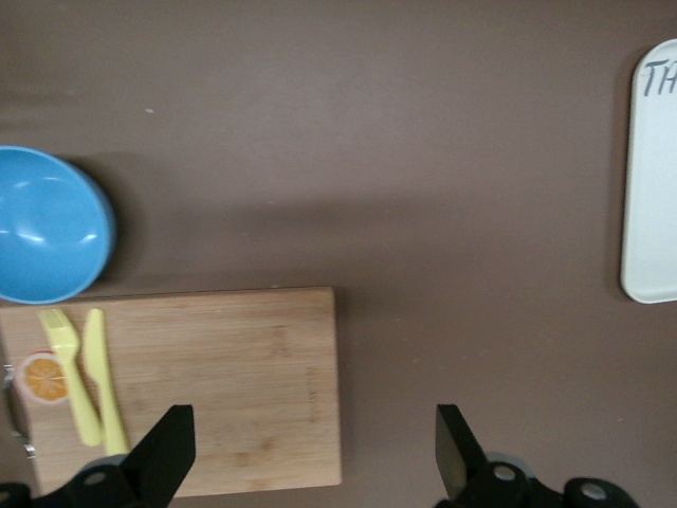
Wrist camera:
* **the orange seen at (40, 378) separation from fingertips (inches):** 15.3
* **the cutting board seen at (248, 357) distance (gripper tips) (inches):** 10.9
